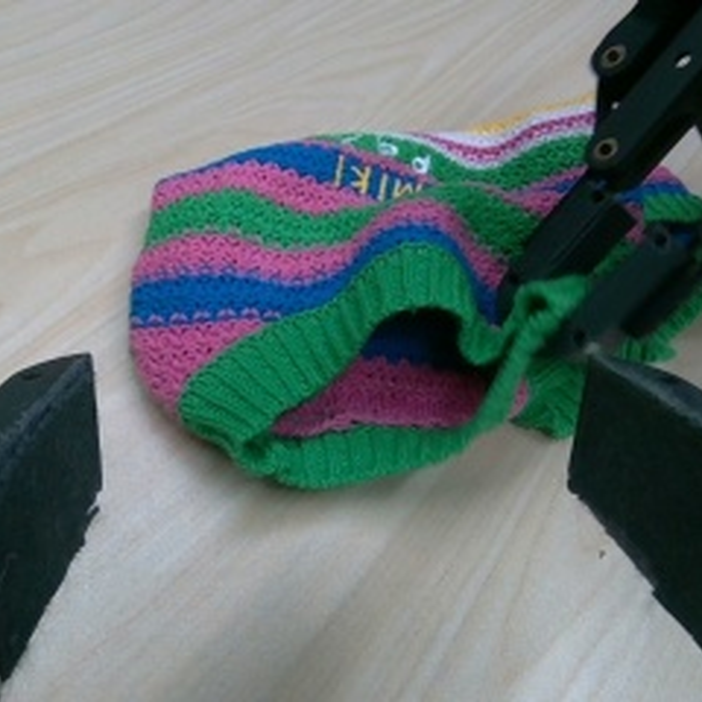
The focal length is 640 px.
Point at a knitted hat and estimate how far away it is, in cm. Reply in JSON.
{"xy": [329, 352], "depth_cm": 15.8}
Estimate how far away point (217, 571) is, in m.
0.149
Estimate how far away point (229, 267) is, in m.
0.176
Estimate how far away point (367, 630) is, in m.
0.144
